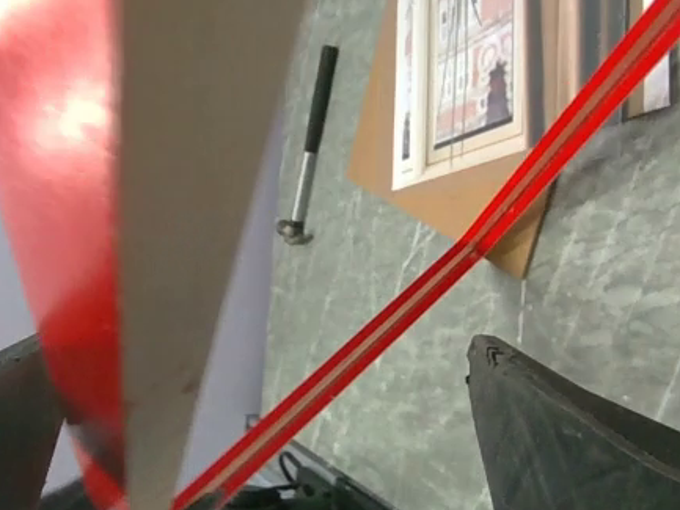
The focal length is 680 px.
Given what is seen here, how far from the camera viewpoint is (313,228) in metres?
0.829

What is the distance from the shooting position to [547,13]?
1.607 feet

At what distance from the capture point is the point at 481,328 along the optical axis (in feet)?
1.753

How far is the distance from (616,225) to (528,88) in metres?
0.130

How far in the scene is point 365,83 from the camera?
74.0 cm

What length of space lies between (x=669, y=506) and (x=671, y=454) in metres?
0.014

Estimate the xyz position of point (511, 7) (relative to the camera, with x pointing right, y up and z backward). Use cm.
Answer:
(12.9, 18.8, -52.6)

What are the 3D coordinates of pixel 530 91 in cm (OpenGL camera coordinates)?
(13.5, 11.7, -49.8)

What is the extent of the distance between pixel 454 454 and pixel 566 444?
0.473m

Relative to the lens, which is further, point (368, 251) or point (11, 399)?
point (368, 251)

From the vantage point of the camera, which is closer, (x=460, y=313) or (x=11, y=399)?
(x=11, y=399)

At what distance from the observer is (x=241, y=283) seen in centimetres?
95.1

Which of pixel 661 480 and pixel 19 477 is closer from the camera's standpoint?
pixel 661 480

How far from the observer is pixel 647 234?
40.7 centimetres

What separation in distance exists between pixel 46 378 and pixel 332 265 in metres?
0.652

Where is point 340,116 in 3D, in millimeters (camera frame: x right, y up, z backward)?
(-2, 159, -785)

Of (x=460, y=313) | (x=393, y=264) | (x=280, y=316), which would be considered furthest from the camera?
(x=280, y=316)

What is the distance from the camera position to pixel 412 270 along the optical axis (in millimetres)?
626

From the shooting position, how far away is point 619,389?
414 millimetres

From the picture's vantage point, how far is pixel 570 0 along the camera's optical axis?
47.0cm

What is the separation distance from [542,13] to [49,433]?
18.25 inches

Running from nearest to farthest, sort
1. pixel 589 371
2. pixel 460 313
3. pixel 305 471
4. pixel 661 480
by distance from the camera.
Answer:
pixel 661 480
pixel 589 371
pixel 460 313
pixel 305 471

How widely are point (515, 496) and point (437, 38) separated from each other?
54.6 centimetres
